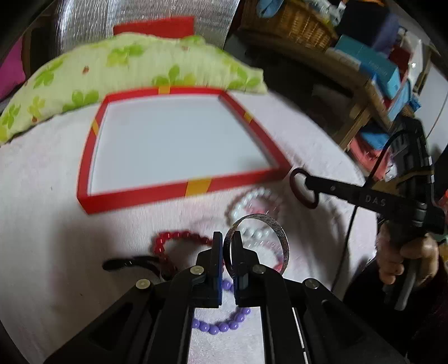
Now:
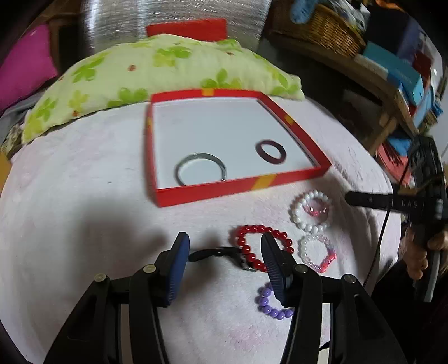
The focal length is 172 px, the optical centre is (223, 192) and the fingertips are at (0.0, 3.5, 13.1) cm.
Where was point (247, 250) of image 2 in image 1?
[165, 259]
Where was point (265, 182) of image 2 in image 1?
[201, 185]
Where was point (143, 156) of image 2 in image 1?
[81, 161]
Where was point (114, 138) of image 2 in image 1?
[61, 142]
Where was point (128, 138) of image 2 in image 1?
[74, 142]
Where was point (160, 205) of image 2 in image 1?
[87, 212]
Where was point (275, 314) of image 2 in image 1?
[205, 329]
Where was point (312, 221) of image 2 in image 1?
[256, 224]
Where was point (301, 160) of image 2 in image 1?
[254, 159]
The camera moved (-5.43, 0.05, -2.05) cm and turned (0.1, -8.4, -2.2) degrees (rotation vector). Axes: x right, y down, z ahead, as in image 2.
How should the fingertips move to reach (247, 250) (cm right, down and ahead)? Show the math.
Match in image 1: (165, 259)
Lens distortion: too large to triangulate
Estimated depth ≈ 16.3 cm
Right of the camera ≈ 2.3 cm
Down from the camera ≈ 5.8 cm
From the fingertips = (right, down, depth) − fingertips = (2.3, 5.8, 16.3) − (0.0, 3.5, 13.1) = (2.3, 2.3, 3.2) cm
Would the fingertips close on that exact spot? no
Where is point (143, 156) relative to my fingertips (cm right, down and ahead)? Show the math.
Match in image 1: (81, 161)
Lens distortion: too large to triangulate
Estimated depth ≈ 23.0 cm
Right of the camera ≈ -11.8 cm
Down from the camera ≈ -5.2 cm
From the fingertips = (right, down, depth) − fingertips = (-11.8, -5.2, 23.0) − (0.0, 3.5, 13.1) = (-11.8, -8.7, 9.9) cm
Would the fingertips close on that exact spot? no
